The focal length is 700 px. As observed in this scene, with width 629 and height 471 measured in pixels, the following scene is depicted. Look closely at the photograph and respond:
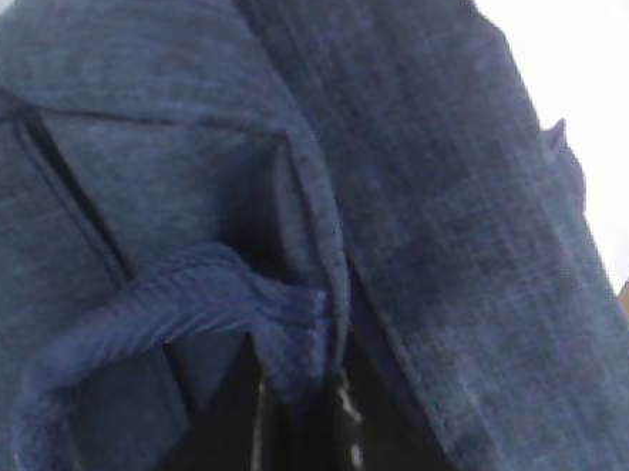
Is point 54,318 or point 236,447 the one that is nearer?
point 236,447

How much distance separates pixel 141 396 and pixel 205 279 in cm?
3.0

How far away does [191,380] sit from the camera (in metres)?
0.123

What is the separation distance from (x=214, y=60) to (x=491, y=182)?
0.049m

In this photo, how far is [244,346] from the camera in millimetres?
109

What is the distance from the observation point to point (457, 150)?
112 mm

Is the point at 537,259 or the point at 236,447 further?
the point at 537,259

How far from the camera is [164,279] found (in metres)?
0.115

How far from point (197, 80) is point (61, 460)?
0.242ft

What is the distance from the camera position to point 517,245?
0.112 metres

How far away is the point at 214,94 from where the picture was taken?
111 millimetres

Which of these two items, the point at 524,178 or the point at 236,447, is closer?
the point at 236,447

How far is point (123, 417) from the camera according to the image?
0.423ft

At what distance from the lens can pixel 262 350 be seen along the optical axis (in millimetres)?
103

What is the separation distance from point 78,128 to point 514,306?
7.8 cm

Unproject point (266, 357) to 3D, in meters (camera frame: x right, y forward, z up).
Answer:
(-0.007, 0.103, -0.018)

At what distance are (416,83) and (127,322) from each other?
6.1 centimetres

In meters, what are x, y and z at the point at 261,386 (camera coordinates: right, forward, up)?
(-0.007, 0.098, -0.021)

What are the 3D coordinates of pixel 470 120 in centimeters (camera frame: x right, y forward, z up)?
(2.5, 11.2, 1.8)

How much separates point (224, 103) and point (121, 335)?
4.2 centimetres

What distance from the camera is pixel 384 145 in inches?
4.50
